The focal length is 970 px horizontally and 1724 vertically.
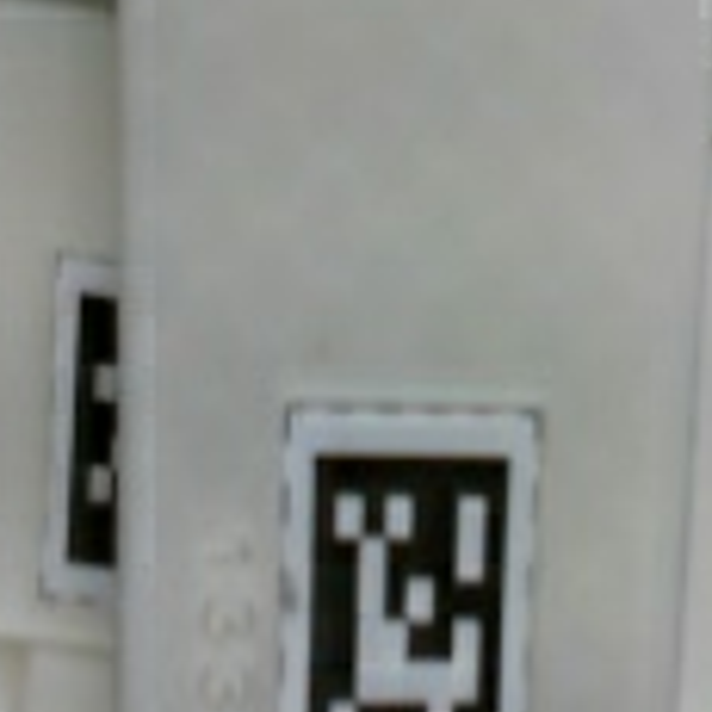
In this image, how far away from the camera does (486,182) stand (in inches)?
3.73

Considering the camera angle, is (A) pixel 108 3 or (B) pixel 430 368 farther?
(A) pixel 108 3

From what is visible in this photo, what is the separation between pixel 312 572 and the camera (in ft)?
0.32

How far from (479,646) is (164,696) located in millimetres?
32

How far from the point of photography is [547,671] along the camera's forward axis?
10.0 centimetres

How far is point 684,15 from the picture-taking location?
0.09 m

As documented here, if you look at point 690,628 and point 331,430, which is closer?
point 331,430

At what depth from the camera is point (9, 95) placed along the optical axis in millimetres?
122

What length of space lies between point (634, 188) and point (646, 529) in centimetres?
2.0

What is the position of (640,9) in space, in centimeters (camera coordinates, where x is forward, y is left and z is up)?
(9.3, -2.8, 1.9)

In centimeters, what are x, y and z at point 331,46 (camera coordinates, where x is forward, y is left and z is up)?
(9.3, 0.2, 1.7)

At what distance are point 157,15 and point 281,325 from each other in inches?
0.79

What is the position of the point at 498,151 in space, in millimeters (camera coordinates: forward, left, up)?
(94, -14, 11)

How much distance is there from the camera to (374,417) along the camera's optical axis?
3.81 inches

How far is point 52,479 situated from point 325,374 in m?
0.05

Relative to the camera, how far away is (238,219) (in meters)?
0.09

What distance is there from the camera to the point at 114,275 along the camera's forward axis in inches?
4.90

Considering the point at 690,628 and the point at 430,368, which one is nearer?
the point at 430,368

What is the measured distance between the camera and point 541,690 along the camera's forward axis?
0.10m

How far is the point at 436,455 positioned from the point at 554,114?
2.2cm
